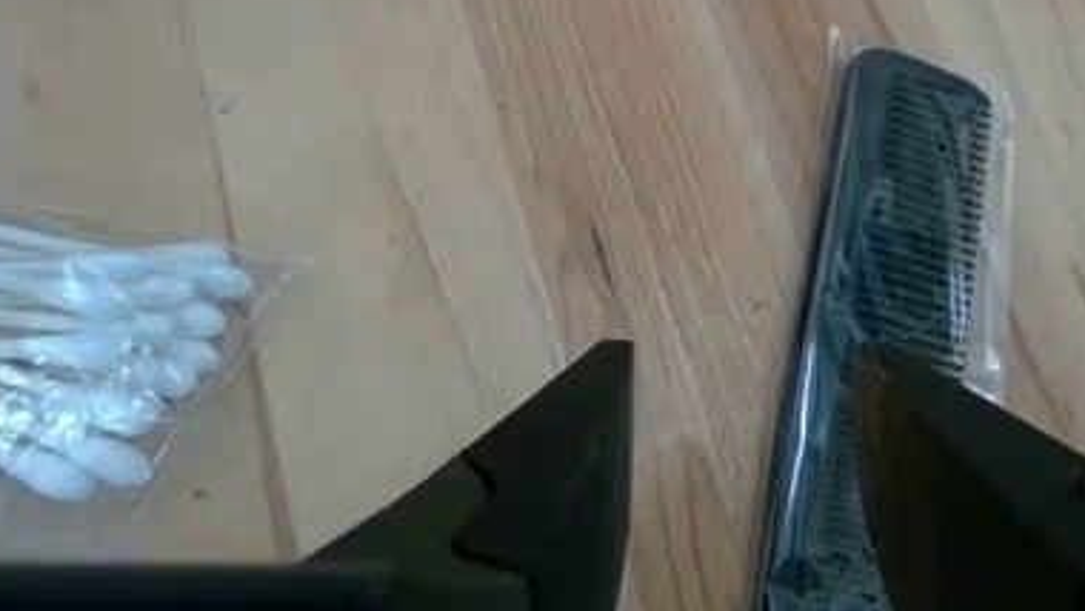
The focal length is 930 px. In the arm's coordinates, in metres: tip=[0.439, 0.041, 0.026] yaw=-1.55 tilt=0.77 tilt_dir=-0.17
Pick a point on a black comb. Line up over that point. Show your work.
Black comb: at (900, 241)
Spot straight below the gripper: (680, 432)
Error right in the picture ≈ 0.040 m
Error up in the picture ≈ 0.033 m
Picture right, in the arm's axes = (cos(yaw), sin(yaw)) = (cos(-1.55), sin(-1.55)) = (0.021, -1.000)
Picture up, in the arm's axes = (-sin(yaw), cos(yaw)) = (1.000, 0.021)
Move = error right × picture right + error up × picture up = 0.040 × (0.021, -1.000) + 0.033 × (1.000, 0.021) = (0.034, -0.039) m
Target = tip + move = (0.439, 0.041) + (0.034, -0.039) = (0.473, 0.002) m
Length of the move = √(0.034² + (-0.039)²) = 0.052 m
Lined up before the move (within 0.02 m)? 0.052 ≥ 0.02, so no
